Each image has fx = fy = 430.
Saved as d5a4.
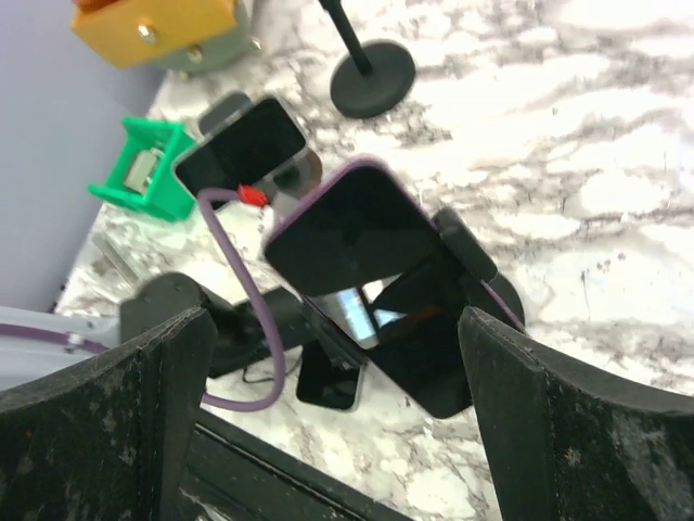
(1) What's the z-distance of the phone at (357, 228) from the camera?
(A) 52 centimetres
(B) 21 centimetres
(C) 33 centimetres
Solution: B
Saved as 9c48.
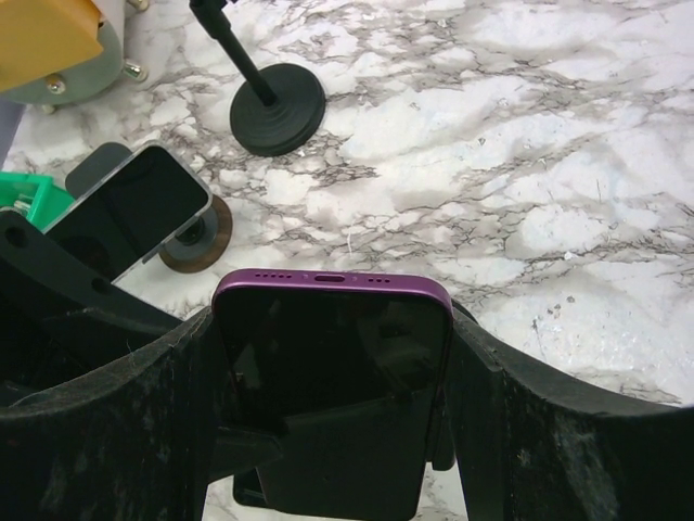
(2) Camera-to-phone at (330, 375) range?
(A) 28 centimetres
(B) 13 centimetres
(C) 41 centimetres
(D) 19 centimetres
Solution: B
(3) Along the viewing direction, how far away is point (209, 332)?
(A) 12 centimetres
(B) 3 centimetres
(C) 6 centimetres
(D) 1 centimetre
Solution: A
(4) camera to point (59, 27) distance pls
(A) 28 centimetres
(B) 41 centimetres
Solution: B
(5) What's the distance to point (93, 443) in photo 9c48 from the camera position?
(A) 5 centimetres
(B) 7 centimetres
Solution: B
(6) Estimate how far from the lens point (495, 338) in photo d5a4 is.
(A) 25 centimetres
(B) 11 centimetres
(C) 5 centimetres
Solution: B
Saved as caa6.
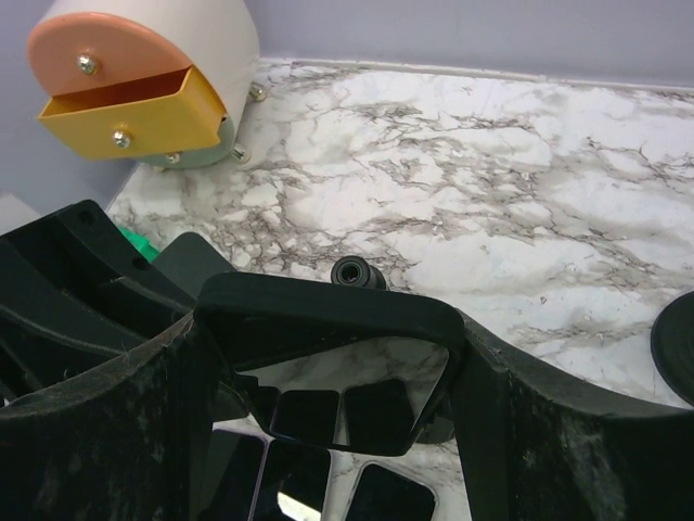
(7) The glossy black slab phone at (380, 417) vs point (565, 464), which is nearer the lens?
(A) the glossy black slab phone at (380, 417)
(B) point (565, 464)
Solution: B
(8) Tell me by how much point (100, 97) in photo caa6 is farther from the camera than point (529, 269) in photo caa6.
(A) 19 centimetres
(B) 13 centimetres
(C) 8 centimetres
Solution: C
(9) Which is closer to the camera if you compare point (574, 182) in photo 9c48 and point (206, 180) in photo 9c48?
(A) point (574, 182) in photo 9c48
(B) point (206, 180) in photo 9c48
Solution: A
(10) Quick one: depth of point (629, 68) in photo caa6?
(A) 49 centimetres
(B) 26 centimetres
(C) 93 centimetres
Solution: A
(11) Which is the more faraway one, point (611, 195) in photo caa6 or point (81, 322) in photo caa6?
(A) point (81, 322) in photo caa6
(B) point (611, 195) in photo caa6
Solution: B
